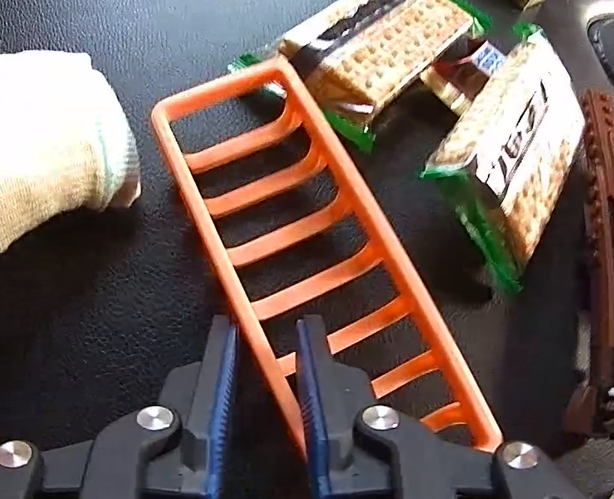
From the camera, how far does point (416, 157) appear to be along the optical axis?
17.4 centimetres

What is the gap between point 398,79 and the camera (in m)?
0.162

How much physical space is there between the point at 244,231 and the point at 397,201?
0.057 metres

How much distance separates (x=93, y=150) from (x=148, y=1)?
9.9 cm

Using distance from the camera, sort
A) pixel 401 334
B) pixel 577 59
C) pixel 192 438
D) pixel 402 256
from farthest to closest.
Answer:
pixel 577 59, pixel 401 334, pixel 402 256, pixel 192 438

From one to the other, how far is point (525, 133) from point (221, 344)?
12.6 centimetres

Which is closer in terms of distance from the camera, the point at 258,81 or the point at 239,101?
the point at 258,81

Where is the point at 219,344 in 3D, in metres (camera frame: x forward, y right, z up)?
(0.108, -0.021, -0.023)

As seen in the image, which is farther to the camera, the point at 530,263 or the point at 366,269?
the point at 530,263

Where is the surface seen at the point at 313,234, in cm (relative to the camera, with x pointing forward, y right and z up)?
(14.9, 0.2, 0.5)

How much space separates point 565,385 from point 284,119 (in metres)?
0.147

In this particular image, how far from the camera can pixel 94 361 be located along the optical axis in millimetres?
126

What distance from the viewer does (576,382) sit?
15.5 centimetres

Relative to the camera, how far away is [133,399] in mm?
125

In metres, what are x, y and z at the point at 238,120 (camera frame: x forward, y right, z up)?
(0.163, -0.025, 0.047)

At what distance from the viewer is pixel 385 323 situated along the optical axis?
0.135m

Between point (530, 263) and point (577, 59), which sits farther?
point (577, 59)

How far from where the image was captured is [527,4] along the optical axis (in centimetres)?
22.7

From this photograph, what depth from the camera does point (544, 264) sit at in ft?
0.557

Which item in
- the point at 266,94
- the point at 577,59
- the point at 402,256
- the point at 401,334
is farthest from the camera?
the point at 577,59

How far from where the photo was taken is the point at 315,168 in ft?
0.505

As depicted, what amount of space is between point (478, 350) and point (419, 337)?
2.4 centimetres

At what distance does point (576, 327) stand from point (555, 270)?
25 mm
